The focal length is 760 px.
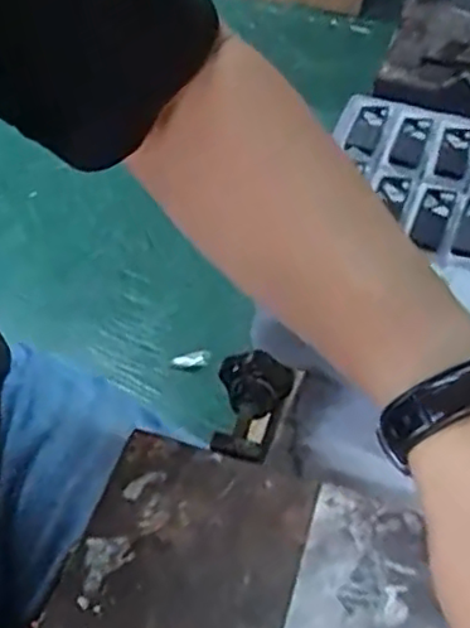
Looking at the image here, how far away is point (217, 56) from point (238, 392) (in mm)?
167

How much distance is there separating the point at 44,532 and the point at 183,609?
0.16 m

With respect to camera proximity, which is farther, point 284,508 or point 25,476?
point 25,476

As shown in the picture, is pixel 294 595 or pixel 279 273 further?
pixel 279 273

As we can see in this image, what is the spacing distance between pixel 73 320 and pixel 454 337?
1.05m

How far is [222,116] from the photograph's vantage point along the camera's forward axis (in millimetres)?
349

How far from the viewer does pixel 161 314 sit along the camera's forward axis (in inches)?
49.93

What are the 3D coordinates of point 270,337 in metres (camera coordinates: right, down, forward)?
(0.021, 0.014, 0.470)

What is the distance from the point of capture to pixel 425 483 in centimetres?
27.3

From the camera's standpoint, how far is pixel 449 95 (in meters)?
0.58

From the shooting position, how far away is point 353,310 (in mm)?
323

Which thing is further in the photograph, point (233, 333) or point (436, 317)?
point (233, 333)

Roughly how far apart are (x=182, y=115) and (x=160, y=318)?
0.92 meters

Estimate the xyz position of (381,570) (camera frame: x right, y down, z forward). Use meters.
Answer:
(0.059, 0.105, 0.315)

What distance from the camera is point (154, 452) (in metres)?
0.34

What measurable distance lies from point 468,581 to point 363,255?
13.8cm

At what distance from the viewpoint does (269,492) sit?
0.34m

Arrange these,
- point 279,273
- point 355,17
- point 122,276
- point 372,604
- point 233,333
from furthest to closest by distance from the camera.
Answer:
point 355,17, point 122,276, point 233,333, point 279,273, point 372,604

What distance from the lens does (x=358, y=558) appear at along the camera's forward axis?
0.32 m

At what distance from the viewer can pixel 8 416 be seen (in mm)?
462

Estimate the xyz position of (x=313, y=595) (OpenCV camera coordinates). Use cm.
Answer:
(3.1, 11.3, 30.8)

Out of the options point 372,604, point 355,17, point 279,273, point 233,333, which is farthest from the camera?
point 355,17
